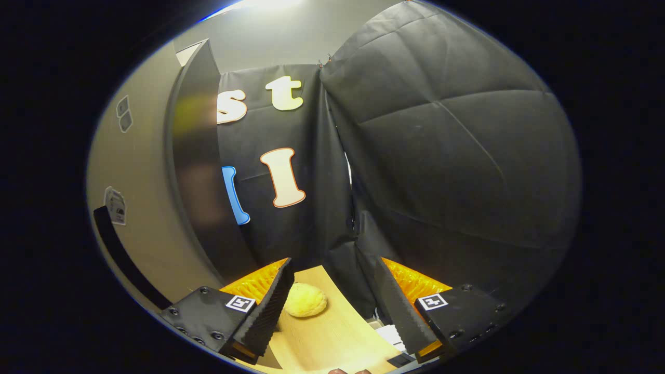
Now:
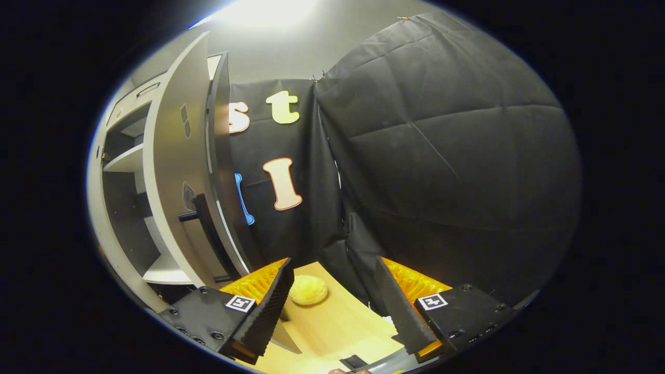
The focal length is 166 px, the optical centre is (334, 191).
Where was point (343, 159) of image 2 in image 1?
[352, 148]
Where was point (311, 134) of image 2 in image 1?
[317, 122]
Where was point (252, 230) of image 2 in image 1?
[244, 231]
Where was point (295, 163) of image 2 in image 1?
[298, 154]
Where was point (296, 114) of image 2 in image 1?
[299, 100]
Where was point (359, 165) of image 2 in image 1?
[371, 157]
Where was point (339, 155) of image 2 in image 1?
[348, 144]
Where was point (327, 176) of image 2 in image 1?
[335, 168]
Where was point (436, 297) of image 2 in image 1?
on the gripper
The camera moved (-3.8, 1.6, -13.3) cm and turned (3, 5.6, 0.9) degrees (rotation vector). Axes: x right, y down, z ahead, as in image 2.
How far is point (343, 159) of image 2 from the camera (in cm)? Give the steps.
Same point in image 1: (352, 148)
Lens distortion: too large to triangulate
Estimated depth ≈ 91.2 cm
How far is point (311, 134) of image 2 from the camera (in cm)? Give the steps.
Same point in image 1: (317, 122)
Lens distortion: too large to triangulate
Estimated depth ≈ 97.3 cm
